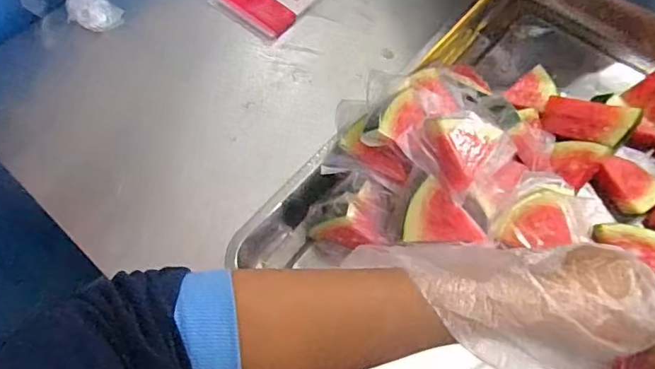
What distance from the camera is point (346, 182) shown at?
52.9 cm

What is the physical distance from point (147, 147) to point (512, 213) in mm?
622

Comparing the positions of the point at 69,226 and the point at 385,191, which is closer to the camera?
the point at 385,191

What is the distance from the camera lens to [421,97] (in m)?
0.552

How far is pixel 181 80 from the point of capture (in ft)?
2.955

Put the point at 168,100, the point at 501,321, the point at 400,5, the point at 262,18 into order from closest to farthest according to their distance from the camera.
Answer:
the point at 501,321, the point at 262,18, the point at 400,5, the point at 168,100

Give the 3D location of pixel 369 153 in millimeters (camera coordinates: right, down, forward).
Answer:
(40, -32, 534)

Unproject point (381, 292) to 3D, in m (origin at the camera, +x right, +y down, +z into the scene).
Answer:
(0.029, 0.060, 0.307)

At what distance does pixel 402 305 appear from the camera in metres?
0.309

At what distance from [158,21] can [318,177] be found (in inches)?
19.41

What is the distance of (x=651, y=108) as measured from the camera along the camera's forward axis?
0.676m

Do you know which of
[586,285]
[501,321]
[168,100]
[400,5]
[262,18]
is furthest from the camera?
[168,100]

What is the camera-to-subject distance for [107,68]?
0.773 meters

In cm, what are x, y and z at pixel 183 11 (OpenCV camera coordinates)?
(-25.1, -30.2, 87.1)

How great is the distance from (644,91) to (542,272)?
46.7cm

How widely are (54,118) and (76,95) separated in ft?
0.160

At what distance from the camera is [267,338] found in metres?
0.278

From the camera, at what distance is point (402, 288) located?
0.309 meters

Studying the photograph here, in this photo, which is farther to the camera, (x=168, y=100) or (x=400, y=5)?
(x=168, y=100)

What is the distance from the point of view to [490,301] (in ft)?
0.953

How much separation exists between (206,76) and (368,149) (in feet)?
1.668

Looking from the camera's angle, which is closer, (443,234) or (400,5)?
(443,234)

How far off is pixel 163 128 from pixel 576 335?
2.481ft
